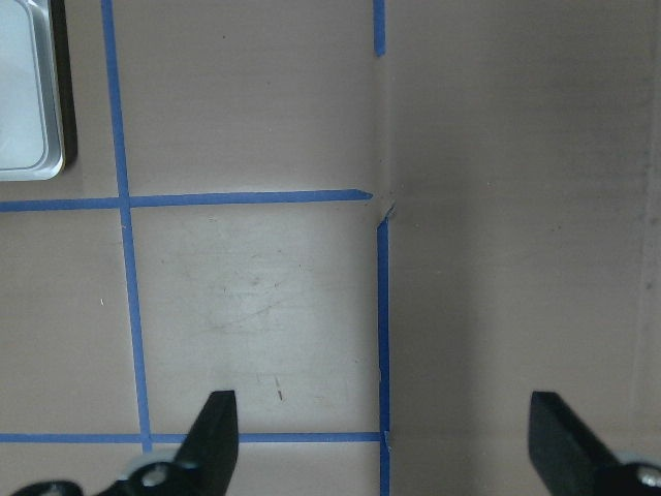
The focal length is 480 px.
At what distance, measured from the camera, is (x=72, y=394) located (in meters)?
0.456

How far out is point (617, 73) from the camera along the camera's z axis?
1.324 feet

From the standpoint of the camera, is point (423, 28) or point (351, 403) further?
point (351, 403)

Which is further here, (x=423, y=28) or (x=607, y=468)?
(x=423, y=28)

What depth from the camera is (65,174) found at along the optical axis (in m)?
0.425

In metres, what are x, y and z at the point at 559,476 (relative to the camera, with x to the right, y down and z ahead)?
(0.059, 0.060, 0.125)

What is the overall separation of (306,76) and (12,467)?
0.470 meters

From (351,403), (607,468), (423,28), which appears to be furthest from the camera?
(351,403)

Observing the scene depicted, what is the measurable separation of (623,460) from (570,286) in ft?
0.592

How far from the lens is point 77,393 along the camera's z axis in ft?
1.495

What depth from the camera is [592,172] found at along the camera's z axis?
0.416 m

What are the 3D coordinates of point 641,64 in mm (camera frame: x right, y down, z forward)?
(260, -155, 402)

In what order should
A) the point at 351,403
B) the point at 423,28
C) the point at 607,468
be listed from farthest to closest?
the point at 351,403
the point at 423,28
the point at 607,468

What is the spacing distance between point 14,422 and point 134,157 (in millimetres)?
286

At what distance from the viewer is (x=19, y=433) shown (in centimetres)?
46.3

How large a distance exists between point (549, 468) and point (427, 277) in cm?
30.4

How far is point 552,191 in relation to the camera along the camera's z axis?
1.374 feet

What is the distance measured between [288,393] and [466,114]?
30.0 centimetres

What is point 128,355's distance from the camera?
0.449 meters

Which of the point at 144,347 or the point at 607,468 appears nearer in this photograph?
the point at 607,468

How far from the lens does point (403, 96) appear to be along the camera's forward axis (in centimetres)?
40.9

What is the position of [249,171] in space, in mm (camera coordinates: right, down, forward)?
(-75, -67, 421)

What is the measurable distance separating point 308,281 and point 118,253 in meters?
0.175
